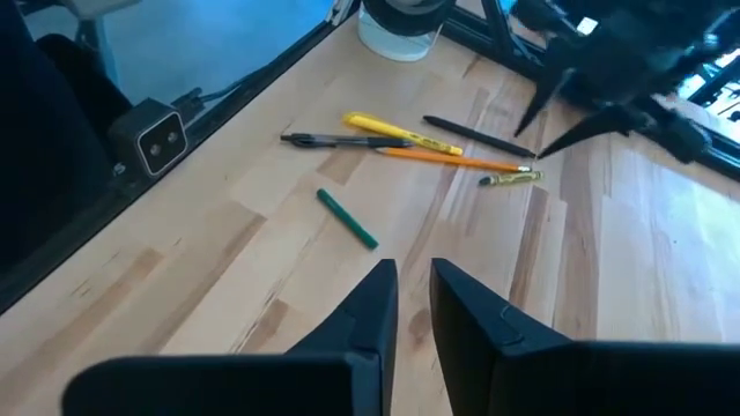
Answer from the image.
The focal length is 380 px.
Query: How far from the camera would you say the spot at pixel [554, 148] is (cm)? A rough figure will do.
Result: Maybe 34 centimeters.
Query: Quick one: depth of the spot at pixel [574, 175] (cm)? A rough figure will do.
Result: Its depth is about 46 centimeters.
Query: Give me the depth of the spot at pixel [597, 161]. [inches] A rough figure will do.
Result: Maybe 19 inches.
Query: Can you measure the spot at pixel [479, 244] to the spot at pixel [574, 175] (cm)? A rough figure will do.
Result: 19 centimeters or so.
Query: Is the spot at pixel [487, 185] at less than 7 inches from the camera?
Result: No
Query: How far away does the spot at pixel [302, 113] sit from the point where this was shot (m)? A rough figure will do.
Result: About 0.40 meters.
